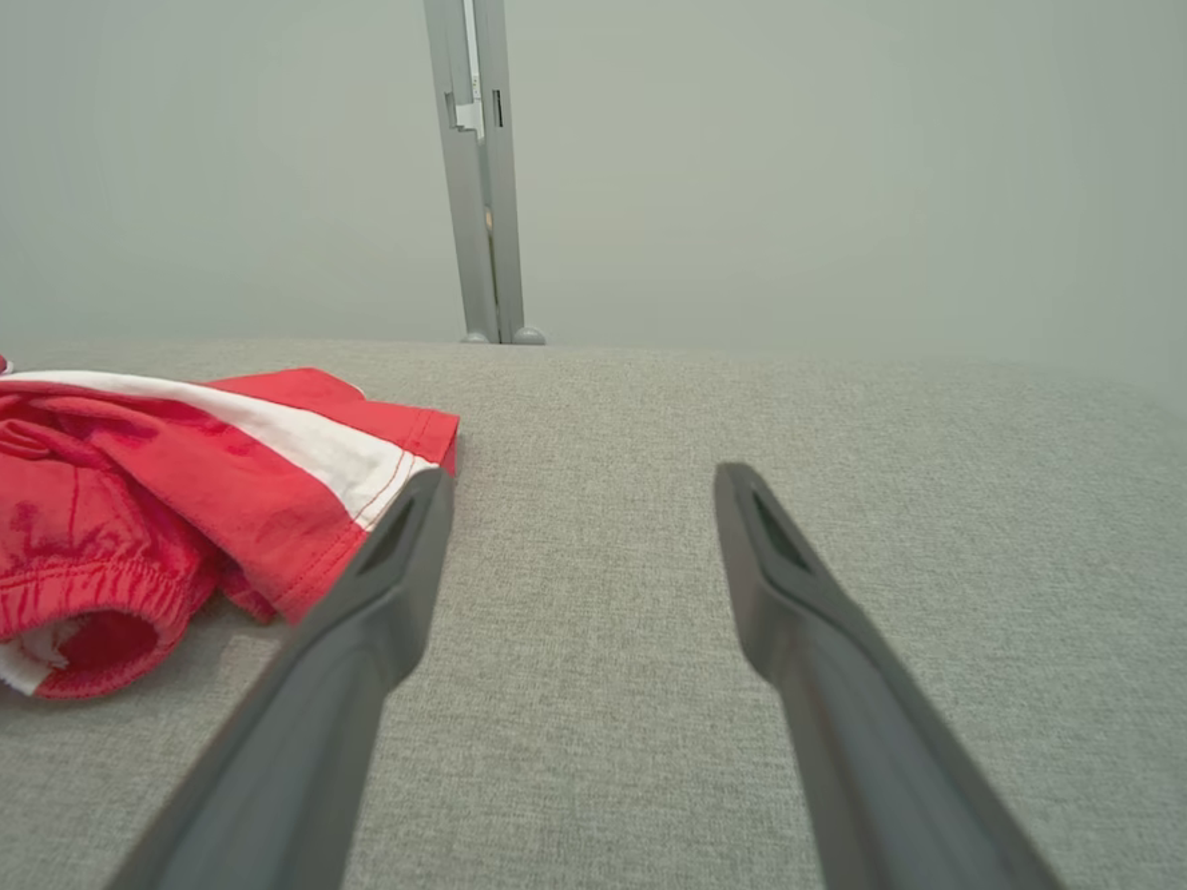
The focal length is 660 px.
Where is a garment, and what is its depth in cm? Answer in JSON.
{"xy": [27, 511], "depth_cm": 20.1}
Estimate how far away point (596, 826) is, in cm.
18.3
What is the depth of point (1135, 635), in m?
0.23
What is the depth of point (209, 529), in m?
0.22
